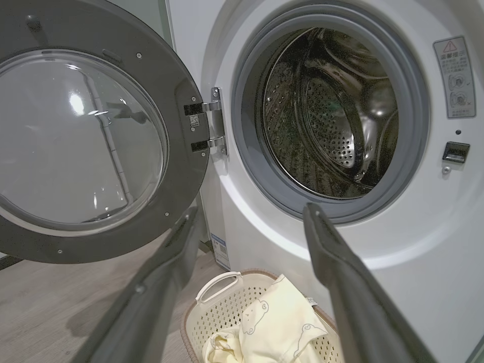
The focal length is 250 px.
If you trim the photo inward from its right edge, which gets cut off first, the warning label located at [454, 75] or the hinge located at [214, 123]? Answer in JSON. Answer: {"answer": "the warning label"}
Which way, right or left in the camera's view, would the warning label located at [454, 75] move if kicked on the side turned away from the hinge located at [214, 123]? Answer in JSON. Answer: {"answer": "left"}
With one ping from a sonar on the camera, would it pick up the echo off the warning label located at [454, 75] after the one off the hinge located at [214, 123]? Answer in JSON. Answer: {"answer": "no"}
